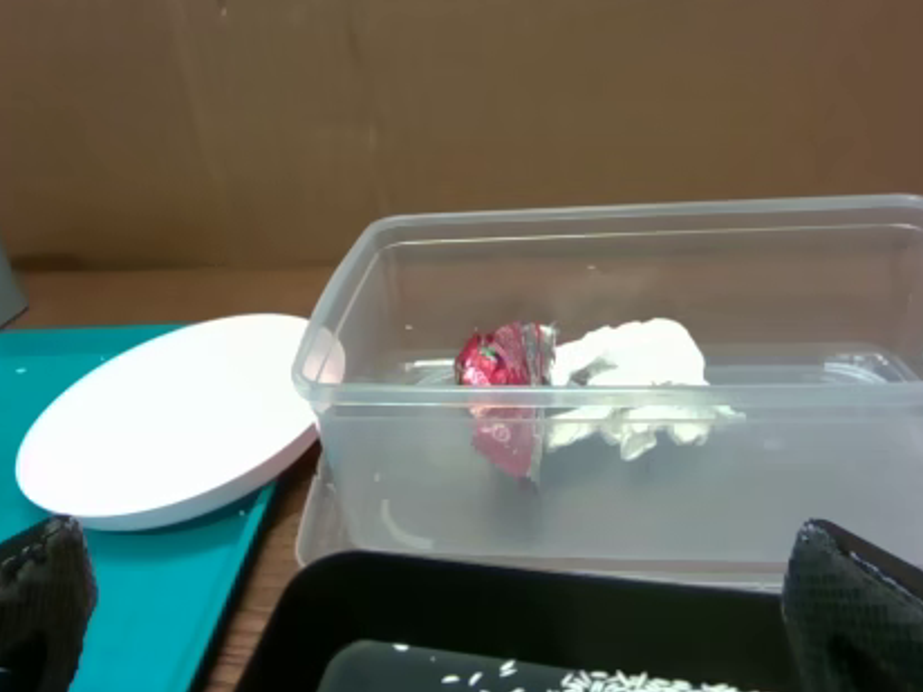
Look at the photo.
Are the gripper fingertips closer than 16 centimeters to the red wrapper? Return a boolean.
false
